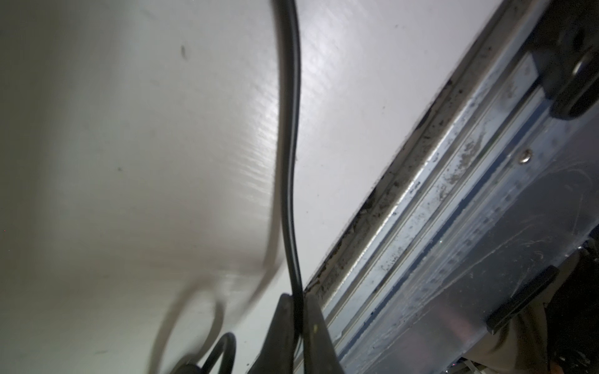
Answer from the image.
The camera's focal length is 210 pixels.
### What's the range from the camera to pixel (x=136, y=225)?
About 2.8in.

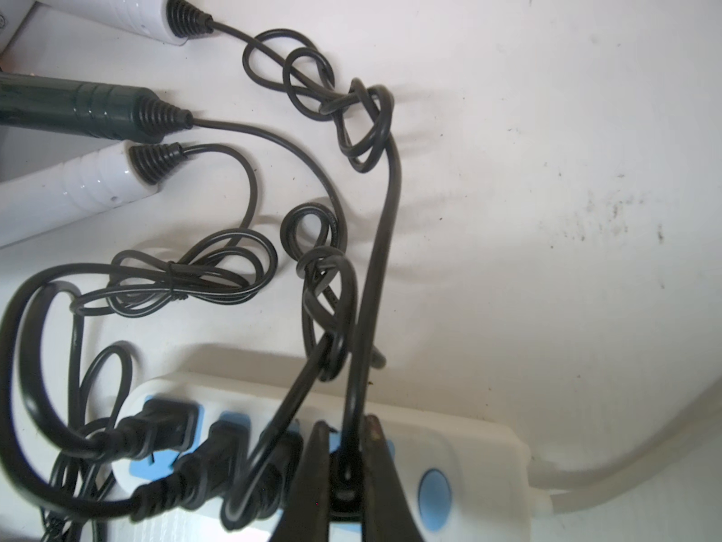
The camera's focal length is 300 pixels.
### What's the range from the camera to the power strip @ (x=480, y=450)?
About 5.2in.

